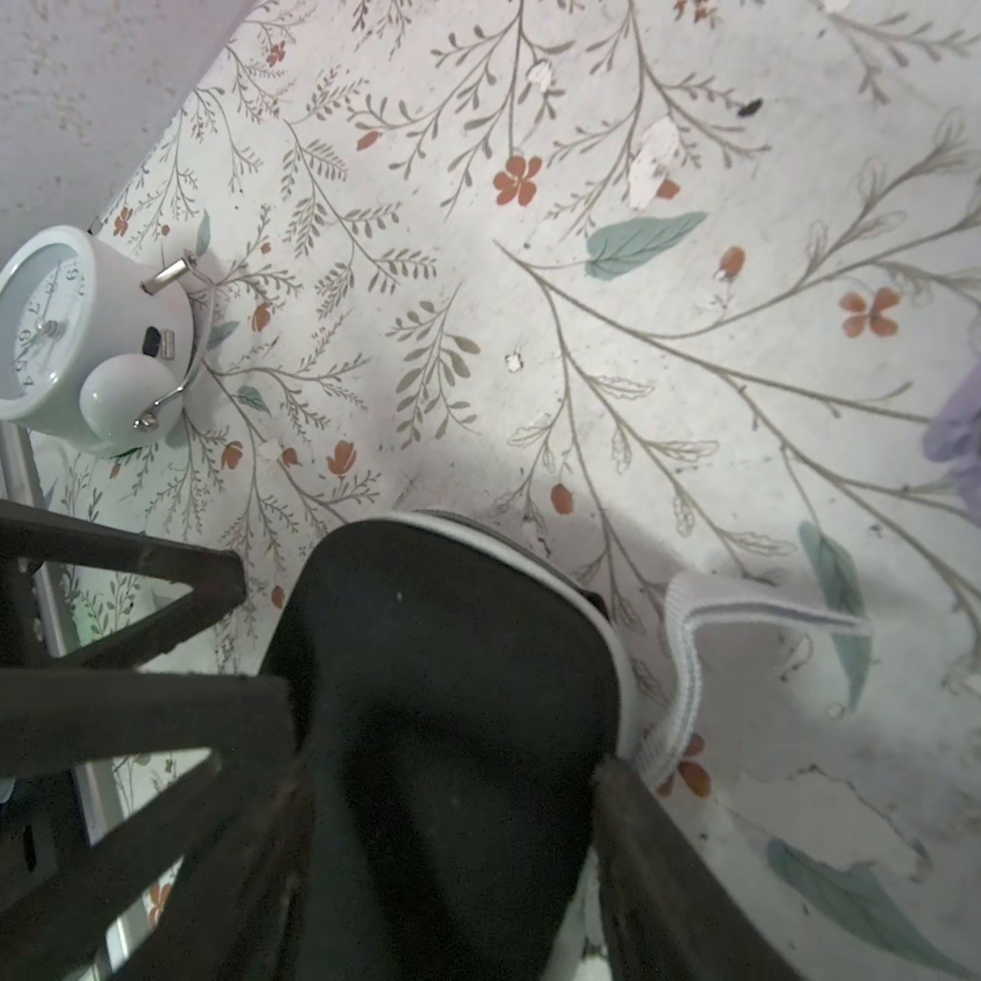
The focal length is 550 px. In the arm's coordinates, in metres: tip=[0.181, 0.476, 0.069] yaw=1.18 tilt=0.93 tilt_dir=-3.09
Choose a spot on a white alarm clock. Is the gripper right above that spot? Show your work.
White alarm clock: at (85, 335)
Spot straight below the gripper: (503, 779)
Error right in the image ≈ -0.159 m
Error up in the image ≈ 0.134 m
Image right, in the arm's axes = (cos(yaw), sin(yaw)) = (cos(1.18), sin(1.18)) = (0.381, 0.925)
Image up, in the arm's axes = (-sin(yaw), cos(yaw)) = (-0.925, 0.381)
Move = error right * image right + error up * image up = -0.159 * (0.381, 0.925) + 0.134 * (-0.925, 0.381) = (-0.185, -0.096) m
Target = tip + move = (0.181, 0.476) + (-0.185, -0.096) = (-0.004, 0.380) m
Length of the move = sqrt((-0.185)^2 + (-0.096)^2) = 0.208 m
Lined up (within 0.02 m)? 0.208 >= 0.02, so no
